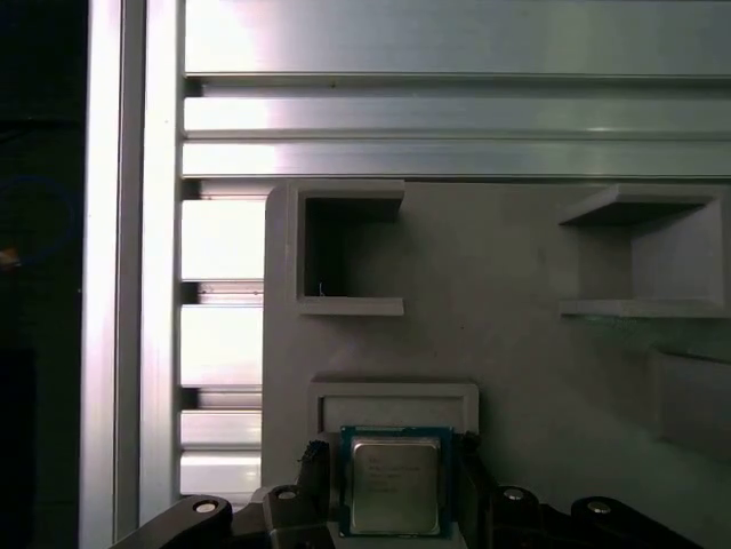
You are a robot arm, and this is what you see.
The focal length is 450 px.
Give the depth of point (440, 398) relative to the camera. Estimated at 6.1 in.
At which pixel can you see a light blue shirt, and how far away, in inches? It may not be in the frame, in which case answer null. null
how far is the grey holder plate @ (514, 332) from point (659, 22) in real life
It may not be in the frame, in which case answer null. Close to 5.4 in.
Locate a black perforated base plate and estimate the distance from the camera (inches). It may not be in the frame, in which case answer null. null
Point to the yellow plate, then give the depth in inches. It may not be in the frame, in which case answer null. null
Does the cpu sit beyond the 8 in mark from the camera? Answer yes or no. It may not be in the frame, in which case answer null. no
